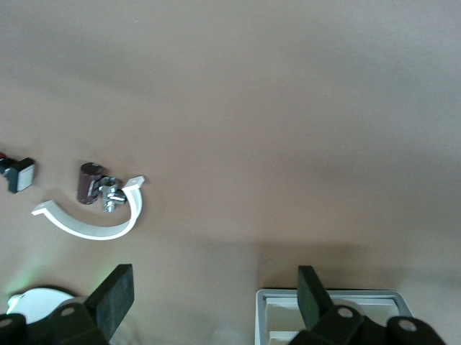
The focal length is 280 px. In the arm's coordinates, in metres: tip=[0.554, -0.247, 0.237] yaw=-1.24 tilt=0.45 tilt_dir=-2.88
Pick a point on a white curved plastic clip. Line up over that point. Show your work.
White curved plastic clip: pixel (55, 213)
Spot straight below the gripper: (229, 128)
Gap right in the picture ≈ -0.289 m
Gap up in the picture ≈ -0.144 m
Picture right, in the arm's axes = (cos(yaw), sin(yaw)) = (cos(-1.24), sin(-1.24)) = (0.325, -0.946)
Picture up, in the arm's axes = (-sin(yaw), cos(yaw)) = (0.946, 0.325)
Move = gap right * picture right + gap up * picture up = -0.289 * (0.325, -0.946) + (-0.144) * (0.946, 0.325) = (-0.230, 0.227) m
Goal = tip + move = (0.554, -0.247) + (-0.230, 0.227) = (0.324, -0.020) m
Distance to move = sqrt((-0.230)^2 + 0.227^2) = 0.323 m
Lined up before the move (within 0.02 m)? 0.323 >= 0.02, so no
